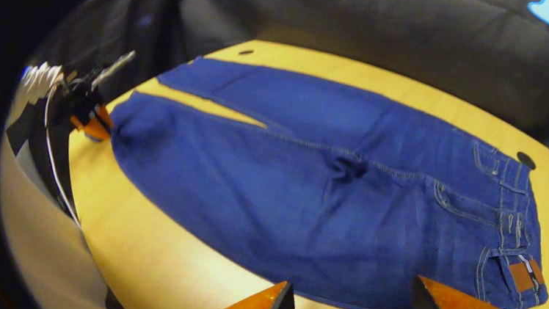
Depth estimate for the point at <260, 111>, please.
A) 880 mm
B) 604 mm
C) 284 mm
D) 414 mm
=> D
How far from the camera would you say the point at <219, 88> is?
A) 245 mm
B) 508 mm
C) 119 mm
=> B
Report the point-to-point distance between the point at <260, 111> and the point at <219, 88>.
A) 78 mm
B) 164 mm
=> B
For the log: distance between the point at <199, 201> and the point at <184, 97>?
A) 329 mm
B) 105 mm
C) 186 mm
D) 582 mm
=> A
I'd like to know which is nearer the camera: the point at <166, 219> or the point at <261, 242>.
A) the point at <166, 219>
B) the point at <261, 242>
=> B
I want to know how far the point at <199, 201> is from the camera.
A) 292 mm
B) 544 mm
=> A
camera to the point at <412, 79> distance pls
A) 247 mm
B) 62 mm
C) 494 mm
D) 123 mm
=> C
